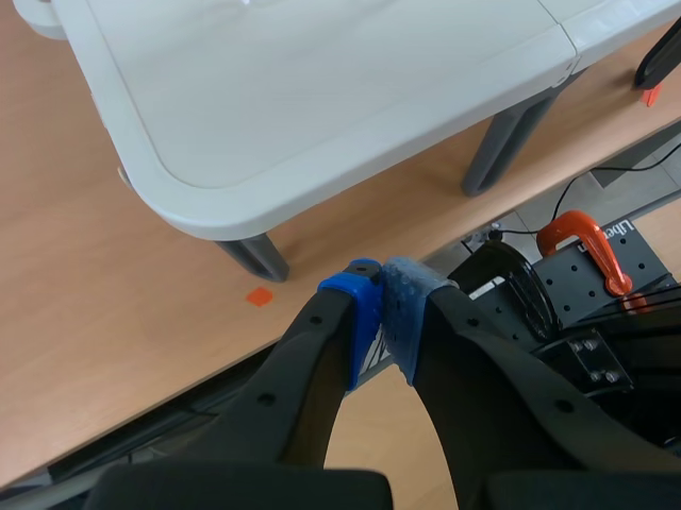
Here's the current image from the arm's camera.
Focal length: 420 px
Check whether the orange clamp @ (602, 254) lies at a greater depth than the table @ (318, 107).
Yes.

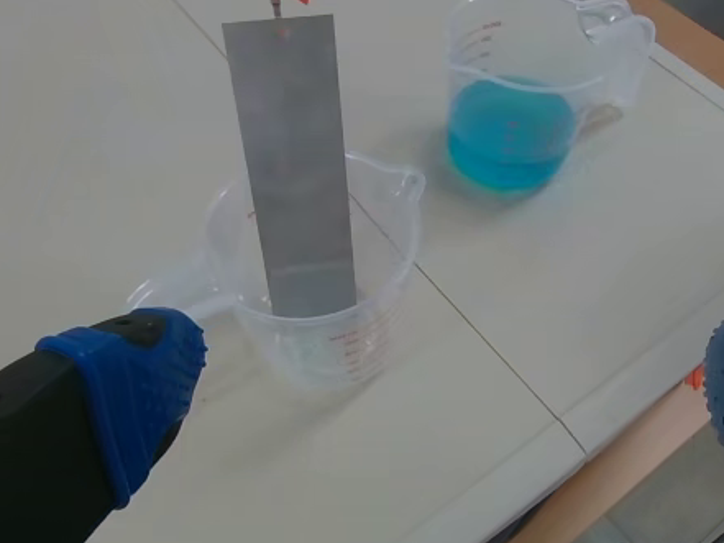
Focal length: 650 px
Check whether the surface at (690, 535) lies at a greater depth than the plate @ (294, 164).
Yes.

